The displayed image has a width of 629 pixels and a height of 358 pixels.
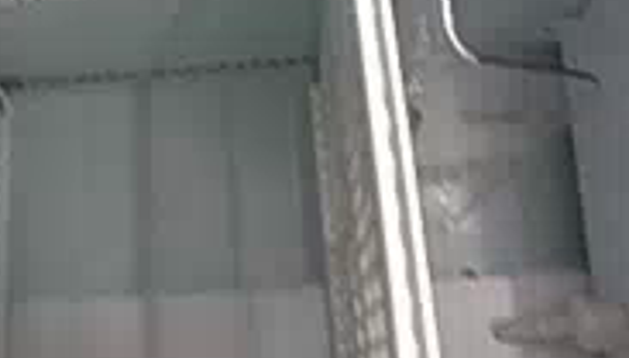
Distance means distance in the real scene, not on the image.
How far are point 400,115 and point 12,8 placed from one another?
13.47 inches

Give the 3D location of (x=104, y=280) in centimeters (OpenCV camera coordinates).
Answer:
(-17.9, 8.7, 62.0)

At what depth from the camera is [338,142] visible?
506 millimetres

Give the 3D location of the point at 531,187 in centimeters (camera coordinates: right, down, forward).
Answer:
(16.7, 0.6, 64.3)

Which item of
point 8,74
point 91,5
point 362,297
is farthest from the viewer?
point 8,74

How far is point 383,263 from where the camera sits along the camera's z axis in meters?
0.276

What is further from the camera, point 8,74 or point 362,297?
point 8,74

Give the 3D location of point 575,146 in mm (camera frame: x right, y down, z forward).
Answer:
(197, -26, 631)

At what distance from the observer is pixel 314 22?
58.2 centimetres

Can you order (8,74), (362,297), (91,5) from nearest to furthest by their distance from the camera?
(362,297) < (91,5) < (8,74)

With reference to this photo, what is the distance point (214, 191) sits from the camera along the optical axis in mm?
642

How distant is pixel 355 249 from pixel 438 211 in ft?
0.608

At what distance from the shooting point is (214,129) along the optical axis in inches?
25.71

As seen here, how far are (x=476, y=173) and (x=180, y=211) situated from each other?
0.802 feet

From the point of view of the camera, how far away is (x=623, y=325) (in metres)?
0.561

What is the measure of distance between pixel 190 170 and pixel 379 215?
0.387 meters

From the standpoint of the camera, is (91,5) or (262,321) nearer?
(91,5)

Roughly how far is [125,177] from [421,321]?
427 mm

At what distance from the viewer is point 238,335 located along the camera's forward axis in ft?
1.966

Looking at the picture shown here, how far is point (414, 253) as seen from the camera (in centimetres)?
27.4

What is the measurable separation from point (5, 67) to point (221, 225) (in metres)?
0.228

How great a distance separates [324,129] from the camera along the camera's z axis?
629 mm
